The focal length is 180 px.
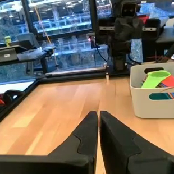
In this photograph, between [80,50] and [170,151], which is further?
[80,50]

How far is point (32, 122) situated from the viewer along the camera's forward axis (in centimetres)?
50.4

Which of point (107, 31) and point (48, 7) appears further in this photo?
point (48, 7)

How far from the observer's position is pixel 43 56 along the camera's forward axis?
2.155 meters

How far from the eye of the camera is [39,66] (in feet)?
9.368

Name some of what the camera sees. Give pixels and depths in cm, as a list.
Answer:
- basket (163,95): 40.9 cm

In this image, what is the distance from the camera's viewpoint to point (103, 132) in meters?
0.090

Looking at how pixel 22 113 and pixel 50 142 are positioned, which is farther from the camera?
pixel 22 113

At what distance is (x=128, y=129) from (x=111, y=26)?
0.549 metres

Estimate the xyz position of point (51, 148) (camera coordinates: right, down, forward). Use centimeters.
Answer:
(-7.8, 13.3, 39.2)

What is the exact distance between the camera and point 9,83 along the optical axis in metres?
3.610

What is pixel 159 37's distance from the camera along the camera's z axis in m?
1.094

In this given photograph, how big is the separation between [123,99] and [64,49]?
308.7 cm

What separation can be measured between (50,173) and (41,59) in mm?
2320

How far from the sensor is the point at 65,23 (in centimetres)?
335.6

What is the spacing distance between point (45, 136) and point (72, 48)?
124.91 inches

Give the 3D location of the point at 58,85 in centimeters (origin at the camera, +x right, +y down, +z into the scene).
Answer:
(-12.1, -0.9, 76.5)

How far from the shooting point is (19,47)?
2.050 m
